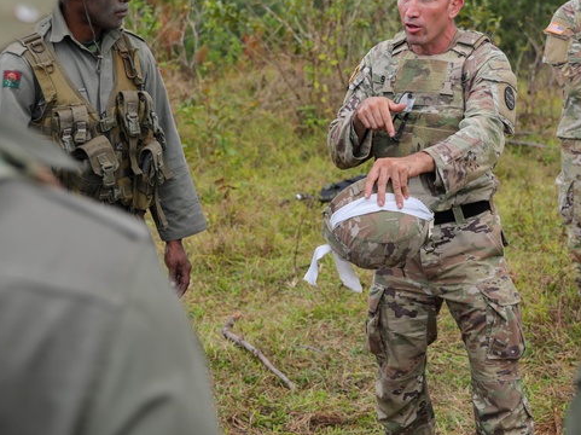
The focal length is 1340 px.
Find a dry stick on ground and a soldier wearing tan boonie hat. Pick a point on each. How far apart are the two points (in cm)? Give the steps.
Dry stick on ground: pixel (255, 352), depth ≈ 459.6 cm
Soldier wearing tan boonie hat: pixel (103, 96), depth ≈ 364.1 cm
Difference in the image plane ≈ 89.1 cm
Depth difference = 459.6 − 364.1 = 95.5 cm
Total distance = √(difference in the image plane² + depth difference²) = √(89.1² + 95.5²) = 130.6 cm
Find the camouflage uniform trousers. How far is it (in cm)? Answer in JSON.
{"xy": [486, 346], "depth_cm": 355.5}
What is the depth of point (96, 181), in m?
3.621
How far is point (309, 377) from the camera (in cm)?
450.6
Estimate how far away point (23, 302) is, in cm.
184.7
